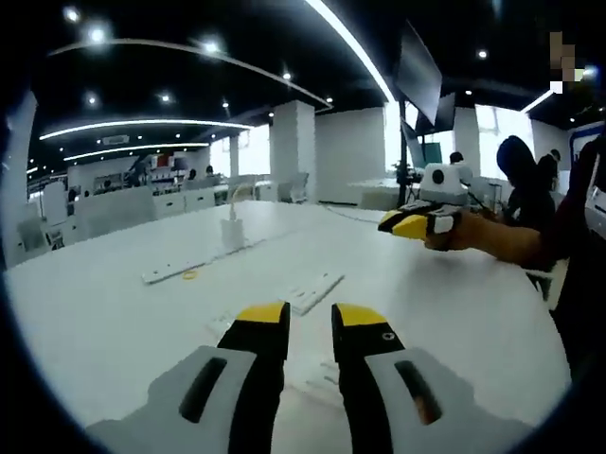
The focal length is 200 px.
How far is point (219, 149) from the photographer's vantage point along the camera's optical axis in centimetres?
617.6

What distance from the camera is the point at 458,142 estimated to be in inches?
138.00

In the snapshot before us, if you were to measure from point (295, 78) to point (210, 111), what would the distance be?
96.22 inches

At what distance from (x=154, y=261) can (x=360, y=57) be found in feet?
12.066

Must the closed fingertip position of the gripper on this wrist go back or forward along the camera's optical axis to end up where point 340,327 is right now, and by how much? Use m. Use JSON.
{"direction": "back", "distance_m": 0.035}

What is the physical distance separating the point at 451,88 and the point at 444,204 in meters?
4.718

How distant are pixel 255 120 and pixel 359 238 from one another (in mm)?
6110

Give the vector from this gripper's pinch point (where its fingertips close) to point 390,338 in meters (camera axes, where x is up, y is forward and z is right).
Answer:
(-0.002, -0.050, 0.040)

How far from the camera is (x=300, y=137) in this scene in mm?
4683

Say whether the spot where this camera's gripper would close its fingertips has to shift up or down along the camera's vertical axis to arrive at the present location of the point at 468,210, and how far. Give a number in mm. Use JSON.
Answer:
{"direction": "up", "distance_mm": 70}

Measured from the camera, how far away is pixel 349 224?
0.634 metres

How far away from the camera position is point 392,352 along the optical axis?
0.208ft

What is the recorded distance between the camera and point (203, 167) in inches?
238.35

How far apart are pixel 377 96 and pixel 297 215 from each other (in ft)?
16.780

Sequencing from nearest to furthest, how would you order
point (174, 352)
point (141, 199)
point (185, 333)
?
point (174, 352)
point (185, 333)
point (141, 199)

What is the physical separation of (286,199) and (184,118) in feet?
12.454

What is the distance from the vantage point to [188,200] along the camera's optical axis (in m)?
2.507

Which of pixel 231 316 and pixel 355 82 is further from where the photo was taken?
pixel 355 82

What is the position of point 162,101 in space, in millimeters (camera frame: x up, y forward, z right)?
(2688, 2954, -3246)

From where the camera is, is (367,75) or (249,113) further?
(249,113)

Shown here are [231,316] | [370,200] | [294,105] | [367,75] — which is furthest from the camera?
[294,105]

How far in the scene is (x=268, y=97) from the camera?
4.284 m

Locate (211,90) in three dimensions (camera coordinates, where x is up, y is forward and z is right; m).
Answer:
(2.876, 3.298, -2.105)

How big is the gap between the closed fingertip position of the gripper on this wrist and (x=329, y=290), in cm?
16.6

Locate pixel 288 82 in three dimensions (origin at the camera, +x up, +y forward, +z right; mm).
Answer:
(2958, 3496, -426)

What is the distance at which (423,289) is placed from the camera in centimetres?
25.1

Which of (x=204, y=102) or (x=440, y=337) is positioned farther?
(x=204, y=102)
